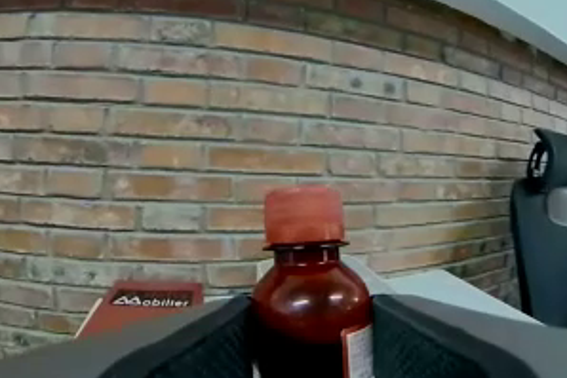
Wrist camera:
Question: What would the orange cap @ (301, 213) measure tip to tip in metres? No need to be exact.
Answer: 0.03 m

Question: How much jaw opening does the orange cap @ (301, 213) require in metres? No need to be exact.
Answer: 0.02 m

Question: What distance is the bottle @ (311, 331) from the camera at in metres? No need to be exact.
Answer: 0.08 m

Question: Tell me the distance from the camera to the orange cap @ (301, 213). Give it in metres. No need to be exact.
Answer: 0.09 m

